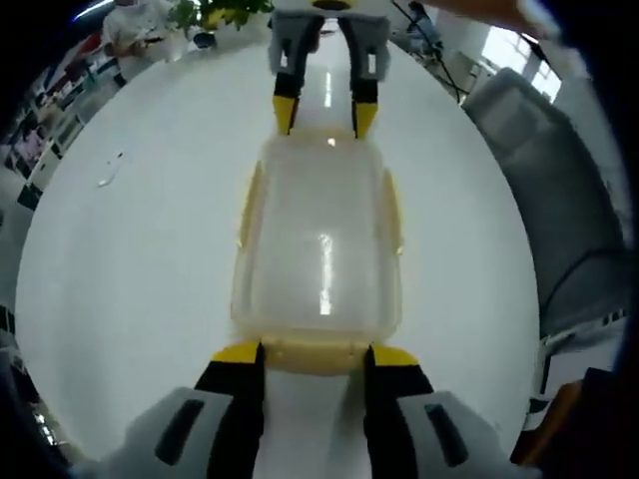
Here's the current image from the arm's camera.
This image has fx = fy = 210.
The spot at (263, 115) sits 0.21 metres from the camera.
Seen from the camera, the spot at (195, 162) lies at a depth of 0.18 metres.
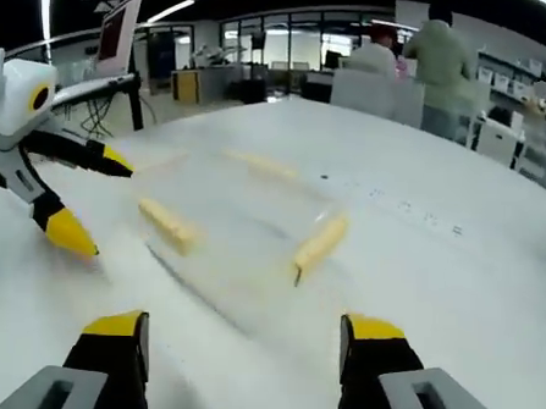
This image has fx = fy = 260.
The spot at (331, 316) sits 0.18 metres from the camera.
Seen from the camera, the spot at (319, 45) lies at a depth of 4.69 metres.
